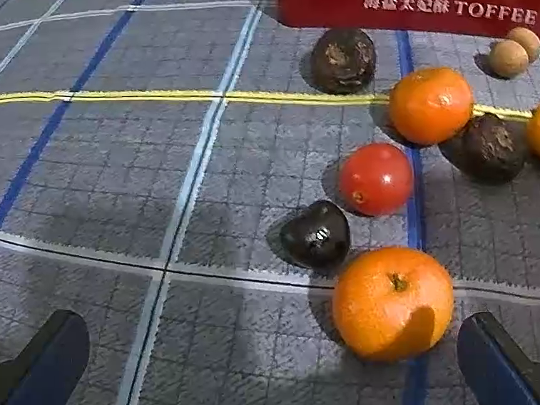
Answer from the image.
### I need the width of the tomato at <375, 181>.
3.1 cm

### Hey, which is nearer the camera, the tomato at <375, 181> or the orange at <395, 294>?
the orange

